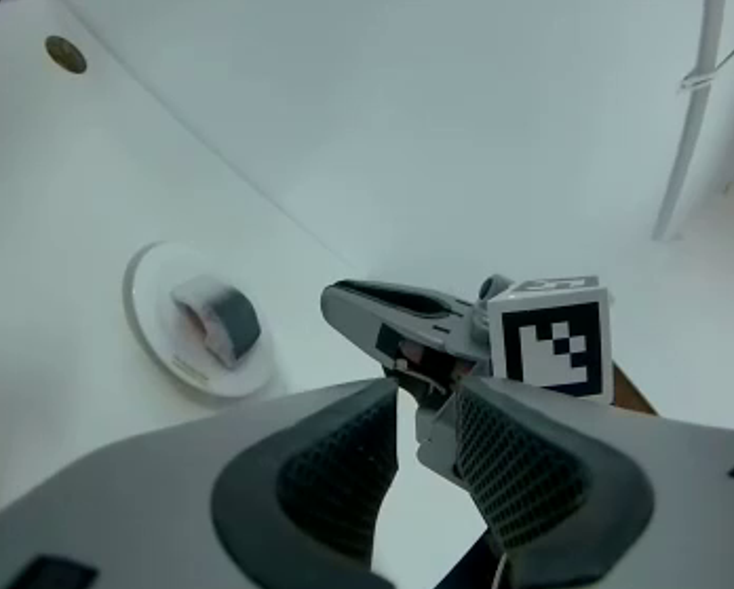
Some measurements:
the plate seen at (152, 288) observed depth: 26.2 cm
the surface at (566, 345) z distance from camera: 14.7 cm
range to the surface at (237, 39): 36.0 cm
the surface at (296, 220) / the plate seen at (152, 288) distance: 41.1 cm
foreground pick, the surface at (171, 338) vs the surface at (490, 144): the surface at (171, 338)
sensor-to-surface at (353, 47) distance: 41.0 cm
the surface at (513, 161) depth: 70.4 cm
